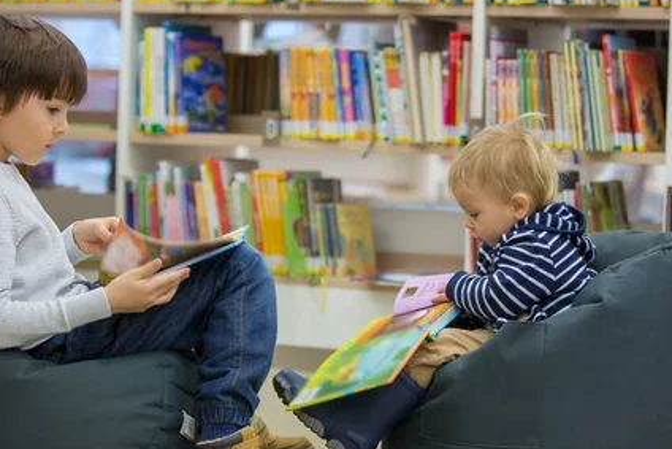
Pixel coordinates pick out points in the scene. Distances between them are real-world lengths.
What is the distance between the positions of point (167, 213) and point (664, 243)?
2168mm

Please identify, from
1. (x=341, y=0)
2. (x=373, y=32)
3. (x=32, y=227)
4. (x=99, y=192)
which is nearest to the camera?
(x=32, y=227)

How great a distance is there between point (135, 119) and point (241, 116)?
36 cm

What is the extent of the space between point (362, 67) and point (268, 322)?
1.92 m

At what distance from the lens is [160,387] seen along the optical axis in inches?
92.0

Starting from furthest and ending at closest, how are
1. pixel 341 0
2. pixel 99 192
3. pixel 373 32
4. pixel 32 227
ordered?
pixel 373 32 > pixel 99 192 > pixel 341 0 > pixel 32 227

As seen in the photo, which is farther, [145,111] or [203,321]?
[145,111]

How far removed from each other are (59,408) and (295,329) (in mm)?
2020

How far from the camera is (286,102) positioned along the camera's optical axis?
4.27 meters

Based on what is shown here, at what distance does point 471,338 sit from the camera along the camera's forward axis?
251 centimetres

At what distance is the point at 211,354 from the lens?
235cm

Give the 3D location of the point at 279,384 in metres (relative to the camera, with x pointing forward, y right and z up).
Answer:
(2.50, -0.10, -0.30)

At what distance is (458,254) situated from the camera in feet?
14.7

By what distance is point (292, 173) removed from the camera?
4.31 metres

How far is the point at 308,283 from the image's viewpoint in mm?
4236

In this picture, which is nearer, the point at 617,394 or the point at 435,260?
the point at 617,394

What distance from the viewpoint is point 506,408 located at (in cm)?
234

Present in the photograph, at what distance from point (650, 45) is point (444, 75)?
644mm

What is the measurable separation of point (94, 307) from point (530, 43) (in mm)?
2368

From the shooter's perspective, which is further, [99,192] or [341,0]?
[99,192]

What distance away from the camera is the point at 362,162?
9330 mm

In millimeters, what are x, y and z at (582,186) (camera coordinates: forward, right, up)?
(3960, 722, 111)

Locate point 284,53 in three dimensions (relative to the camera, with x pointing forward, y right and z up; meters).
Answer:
(4.26, -0.16, 0.54)
